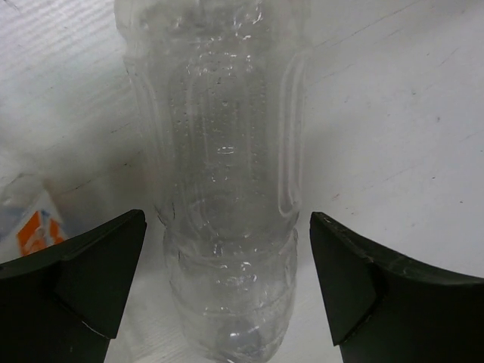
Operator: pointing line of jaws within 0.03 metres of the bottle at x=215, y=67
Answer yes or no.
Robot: No.
